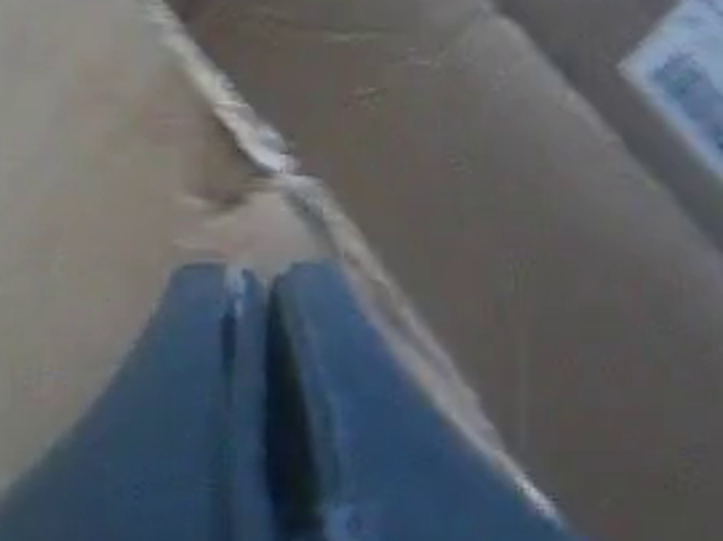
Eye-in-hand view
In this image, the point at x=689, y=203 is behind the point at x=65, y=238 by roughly 162 millimetres.
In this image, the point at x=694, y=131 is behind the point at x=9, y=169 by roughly 151 millimetres.
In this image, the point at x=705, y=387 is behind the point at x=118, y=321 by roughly 162 millimetres.
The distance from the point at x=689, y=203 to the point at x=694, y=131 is 22 millimetres.
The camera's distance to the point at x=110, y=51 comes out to 242 millimetres.
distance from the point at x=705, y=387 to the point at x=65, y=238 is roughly 225 millimetres
